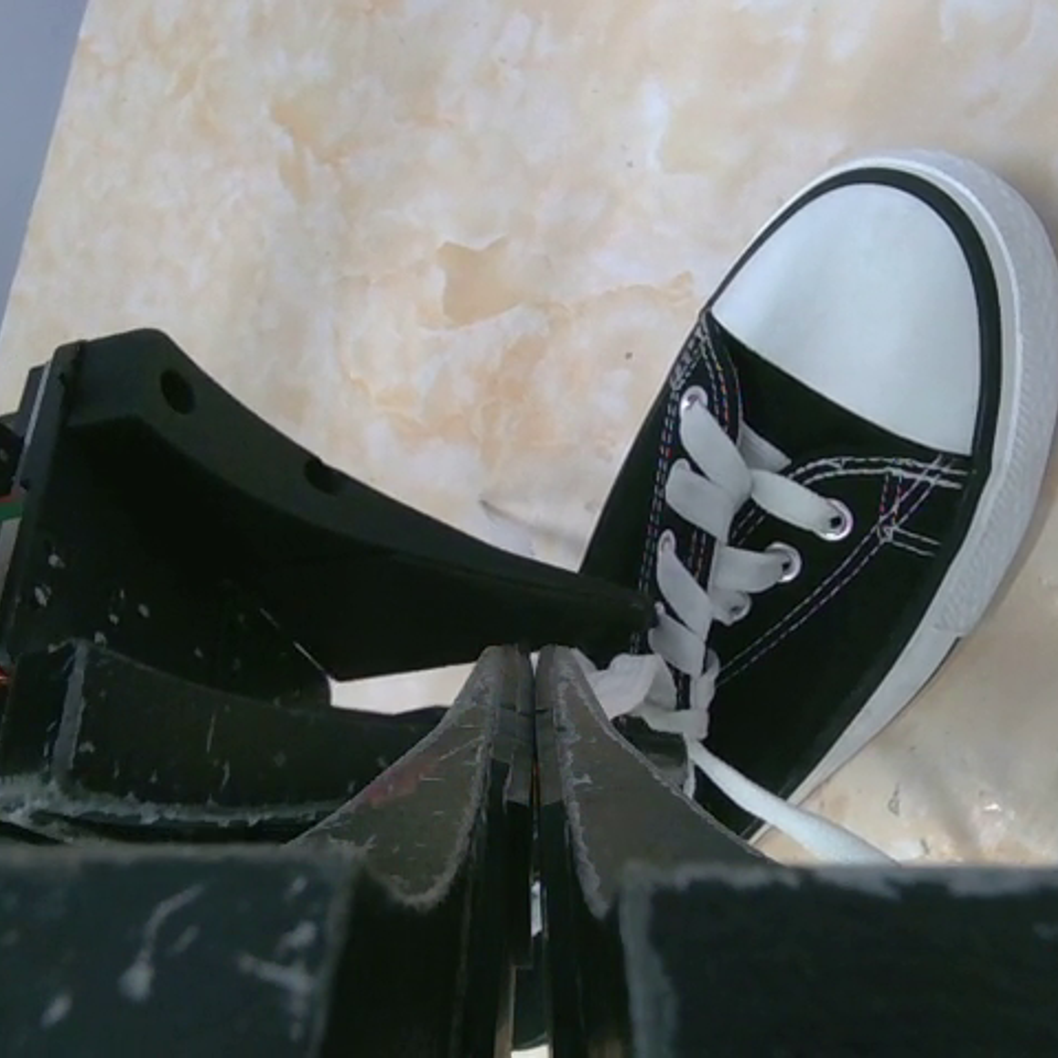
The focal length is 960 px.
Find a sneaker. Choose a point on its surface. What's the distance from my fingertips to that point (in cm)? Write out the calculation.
Where the fingertips would meet: pixel (532, 667), depth ≈ 14.9 cm
Sneaker: pixel (821, 501), depth ≈ 20.6 cm
Ahead = object depth - fingertip depth = 20.6 - 14.9 = 5.7 cm
Right of the fingertips ≈ 6.1 cm
Down from the fingertips ≈ -2.8 cm
Distance = sqrt(ahead^2 + right^2 + down^2) = sqrt(5.7^2 + 6.1^2 + (-2.8)^2) = 8.8 cm
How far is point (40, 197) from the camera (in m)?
0.505
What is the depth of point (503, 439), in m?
0.308
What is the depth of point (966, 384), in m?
0.193
